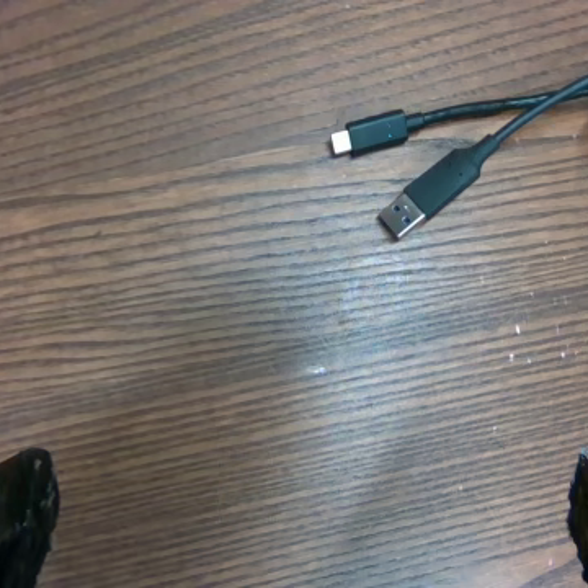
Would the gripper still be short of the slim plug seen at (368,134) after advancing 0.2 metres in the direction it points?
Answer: no
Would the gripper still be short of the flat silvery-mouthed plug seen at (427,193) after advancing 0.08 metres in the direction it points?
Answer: yes
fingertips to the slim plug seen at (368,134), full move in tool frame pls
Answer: right 0.018 metres; up 0.039 metres; forward 0.133 metres
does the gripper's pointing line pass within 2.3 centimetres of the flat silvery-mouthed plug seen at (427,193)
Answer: no
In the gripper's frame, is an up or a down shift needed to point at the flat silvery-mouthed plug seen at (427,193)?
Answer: up
